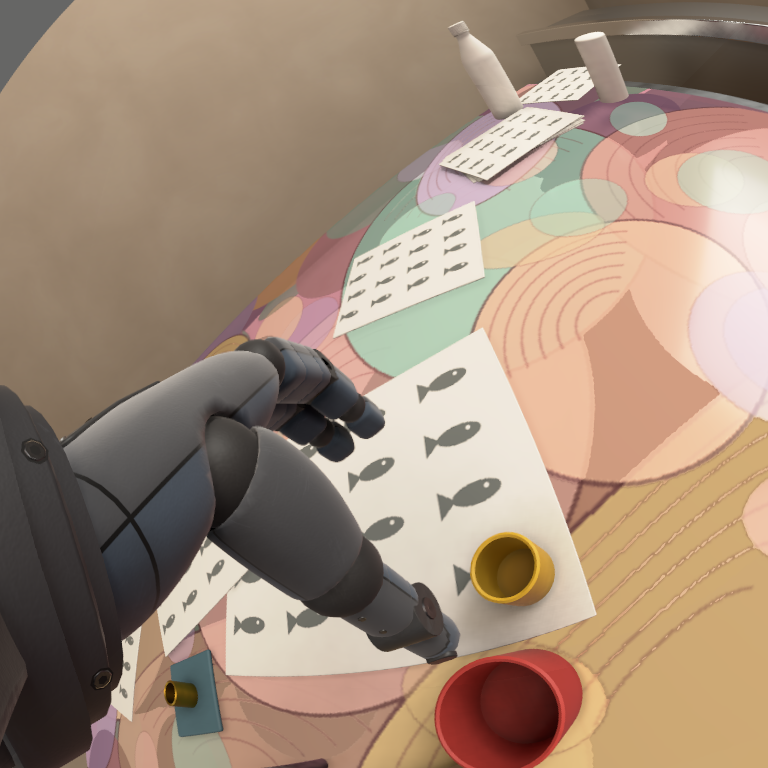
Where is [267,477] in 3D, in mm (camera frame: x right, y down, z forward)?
(-22, 17, 68)

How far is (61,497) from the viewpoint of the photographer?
34mm

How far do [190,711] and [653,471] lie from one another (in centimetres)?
51.2

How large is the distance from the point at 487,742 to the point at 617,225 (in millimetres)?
447

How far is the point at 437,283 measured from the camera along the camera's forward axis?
0.444 meters

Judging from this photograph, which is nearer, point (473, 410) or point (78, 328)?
point (473, 410)

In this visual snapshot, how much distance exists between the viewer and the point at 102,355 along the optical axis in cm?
116.9

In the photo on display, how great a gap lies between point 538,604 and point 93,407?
166.4 cm

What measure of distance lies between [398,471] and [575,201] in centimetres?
36.3

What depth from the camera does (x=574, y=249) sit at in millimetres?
345

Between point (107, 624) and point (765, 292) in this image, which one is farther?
point (765, 292)

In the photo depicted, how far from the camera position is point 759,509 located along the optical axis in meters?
0.144

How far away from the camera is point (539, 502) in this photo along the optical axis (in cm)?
24.2

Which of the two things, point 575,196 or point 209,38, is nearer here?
point 575,196

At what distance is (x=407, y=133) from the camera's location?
3.544ft

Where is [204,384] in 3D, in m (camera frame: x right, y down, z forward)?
(-0.038, 0.000, 0.076)

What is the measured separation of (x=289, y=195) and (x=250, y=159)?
174 millimetres

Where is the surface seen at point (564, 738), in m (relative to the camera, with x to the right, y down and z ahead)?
(0.106, 0.208, 0.141)

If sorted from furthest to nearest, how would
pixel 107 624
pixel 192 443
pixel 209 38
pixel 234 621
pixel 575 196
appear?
pixel 209 38
pixel 575 196
pixel 234 621
pixel 192 443
pixel 107 624

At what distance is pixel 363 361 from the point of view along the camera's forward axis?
0.450 metres

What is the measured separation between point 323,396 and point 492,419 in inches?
7.28

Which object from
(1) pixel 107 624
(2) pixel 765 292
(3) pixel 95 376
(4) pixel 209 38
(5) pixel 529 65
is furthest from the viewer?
(3) pixel 95 376

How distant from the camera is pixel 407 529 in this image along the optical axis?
0.292 m
